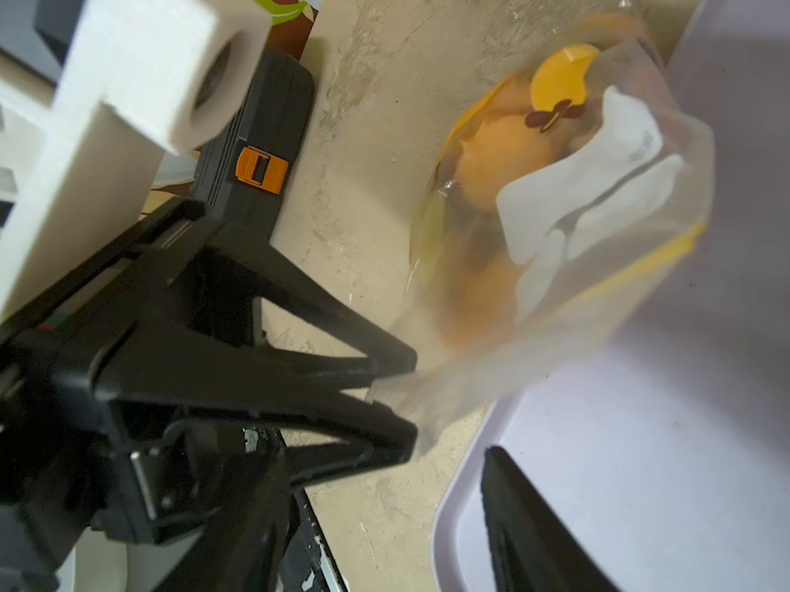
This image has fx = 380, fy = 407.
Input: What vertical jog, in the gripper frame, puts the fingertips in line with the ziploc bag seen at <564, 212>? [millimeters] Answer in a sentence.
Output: The up/down offset of the ziploc bag seen at <564, 212> from the tool axis, in the gripper's frame, is 43 mm up.
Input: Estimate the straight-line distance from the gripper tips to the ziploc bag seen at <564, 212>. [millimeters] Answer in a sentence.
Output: The ziploc bag seen at <564, 212> is located 89 mm from the end effector's fingertips.
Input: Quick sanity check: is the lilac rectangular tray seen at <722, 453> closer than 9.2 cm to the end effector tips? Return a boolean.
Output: false
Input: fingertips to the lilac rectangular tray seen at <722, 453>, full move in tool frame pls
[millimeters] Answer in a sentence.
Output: Measured from the fingertips in gripper coordinates, the lilac rectangular tray seen at <722, 453> lies 125 mm to the right, 37 mm down and 33 mm forward.
